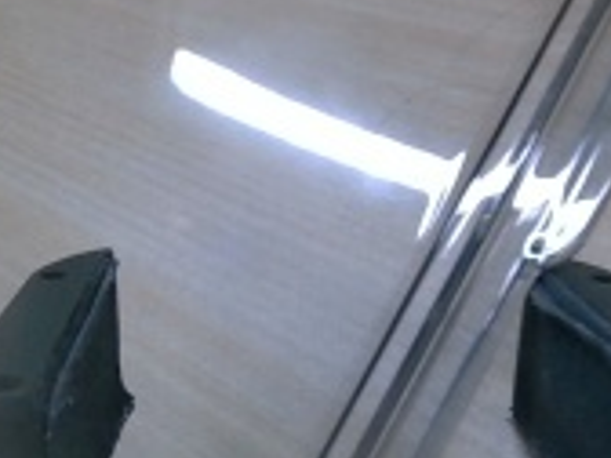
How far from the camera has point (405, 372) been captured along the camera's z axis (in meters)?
0.115

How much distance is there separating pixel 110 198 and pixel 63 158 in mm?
16

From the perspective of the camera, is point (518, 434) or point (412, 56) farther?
point (412, 56)

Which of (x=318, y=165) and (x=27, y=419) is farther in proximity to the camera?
(x=318, y=165)

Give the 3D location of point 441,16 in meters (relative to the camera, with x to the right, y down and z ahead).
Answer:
(0.024, -0.037, 0.142)

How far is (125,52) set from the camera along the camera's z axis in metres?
0.160

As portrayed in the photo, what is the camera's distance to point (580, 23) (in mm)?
134

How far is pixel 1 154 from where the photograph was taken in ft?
0.515

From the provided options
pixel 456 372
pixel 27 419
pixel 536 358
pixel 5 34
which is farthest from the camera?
pixel 5 34

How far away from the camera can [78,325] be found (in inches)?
3.16

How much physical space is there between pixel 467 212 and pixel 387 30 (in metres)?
0.040

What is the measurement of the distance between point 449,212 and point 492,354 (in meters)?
0.024

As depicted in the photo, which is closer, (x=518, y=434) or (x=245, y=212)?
(x=518, y=434)

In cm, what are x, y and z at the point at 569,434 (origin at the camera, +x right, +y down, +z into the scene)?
(2.7, 2.1, 8.3)

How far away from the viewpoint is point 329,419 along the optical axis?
0.377ft

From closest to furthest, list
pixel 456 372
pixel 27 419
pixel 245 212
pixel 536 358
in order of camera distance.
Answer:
1. pixel 27 419
2. pixel 536 358
3. pixel 456 372
4. pixel 245 212

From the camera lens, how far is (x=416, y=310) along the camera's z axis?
11.9 cm

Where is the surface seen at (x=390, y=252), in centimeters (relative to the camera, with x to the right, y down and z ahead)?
(1.3, 0.4, 12.4)

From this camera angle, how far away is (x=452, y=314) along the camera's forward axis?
11.7cm

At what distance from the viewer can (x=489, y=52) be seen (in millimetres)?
136

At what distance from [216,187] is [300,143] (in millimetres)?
16

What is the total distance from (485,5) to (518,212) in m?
0.041

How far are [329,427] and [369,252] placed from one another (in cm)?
2.8
